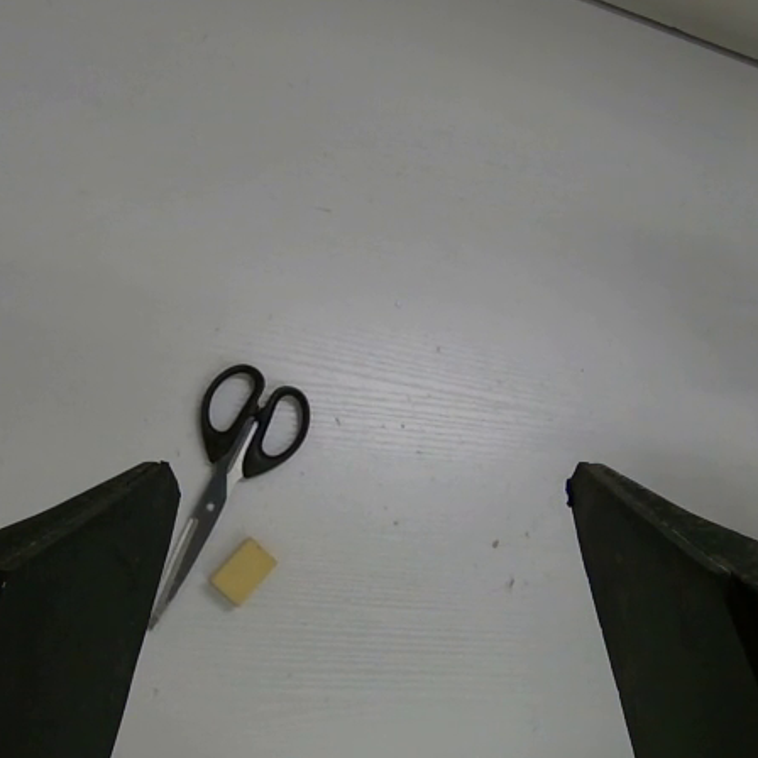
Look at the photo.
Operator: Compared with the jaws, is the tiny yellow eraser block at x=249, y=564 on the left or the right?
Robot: Left!
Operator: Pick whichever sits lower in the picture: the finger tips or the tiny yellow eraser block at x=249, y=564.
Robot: The tiny yellow eraser block at x=249, y=564 is lower in the picture.
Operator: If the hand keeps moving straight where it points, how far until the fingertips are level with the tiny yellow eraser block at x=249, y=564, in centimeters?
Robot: 8.3 centimeters or so.
